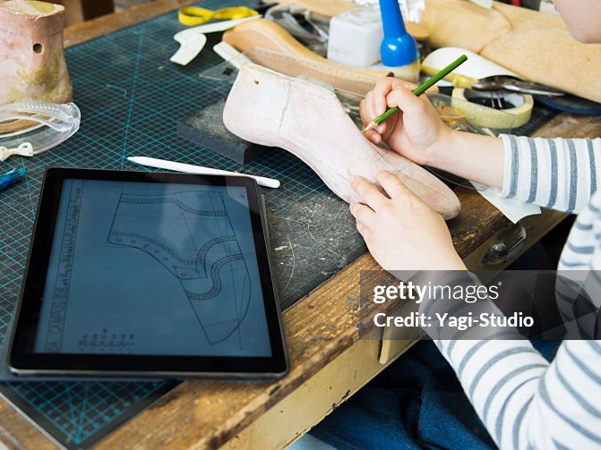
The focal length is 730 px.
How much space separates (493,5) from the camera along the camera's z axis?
124 centimetres

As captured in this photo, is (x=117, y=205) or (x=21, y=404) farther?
(x=117, y=205)

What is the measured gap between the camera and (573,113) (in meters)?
1.09

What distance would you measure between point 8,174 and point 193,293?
12.6 inches

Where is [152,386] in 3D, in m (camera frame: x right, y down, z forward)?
(-0.12, 0.13, 0.61)

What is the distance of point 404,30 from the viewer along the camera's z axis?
106 cm

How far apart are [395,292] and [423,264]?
40 millimetres

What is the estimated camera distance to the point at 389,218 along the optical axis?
77 cm

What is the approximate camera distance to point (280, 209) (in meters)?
0.84

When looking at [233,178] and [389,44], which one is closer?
[233,178]

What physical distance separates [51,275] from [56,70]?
0.39 m

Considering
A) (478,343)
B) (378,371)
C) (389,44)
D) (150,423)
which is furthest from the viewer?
(389,44)

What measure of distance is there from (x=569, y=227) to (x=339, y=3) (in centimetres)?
70

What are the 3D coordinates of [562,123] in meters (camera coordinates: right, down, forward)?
(0.38, -0.15, 1.08)

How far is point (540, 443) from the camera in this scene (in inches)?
24.1

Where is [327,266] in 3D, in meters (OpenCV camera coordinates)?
(0.03, 0.04, 0.76)

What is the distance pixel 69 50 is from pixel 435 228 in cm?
74

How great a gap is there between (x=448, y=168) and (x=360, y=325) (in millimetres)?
312

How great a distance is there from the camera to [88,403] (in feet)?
1.91

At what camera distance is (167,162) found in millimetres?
889

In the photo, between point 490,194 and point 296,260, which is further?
point 490,194

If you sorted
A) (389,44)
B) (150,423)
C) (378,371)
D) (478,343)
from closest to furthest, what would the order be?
(150,423), (478,343), (378,371), (389,44)

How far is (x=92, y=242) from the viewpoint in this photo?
722 millimetres
